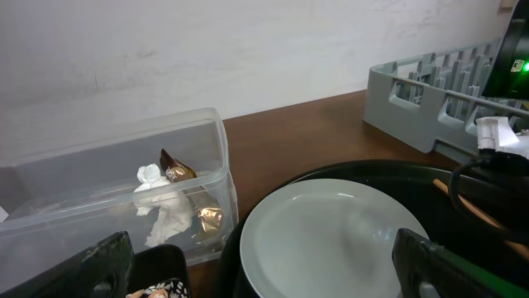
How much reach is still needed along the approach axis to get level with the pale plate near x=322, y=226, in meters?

0.170 meters

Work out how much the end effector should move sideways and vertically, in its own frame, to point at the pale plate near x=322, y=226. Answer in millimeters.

67 millimeters right, 145 millimeters down

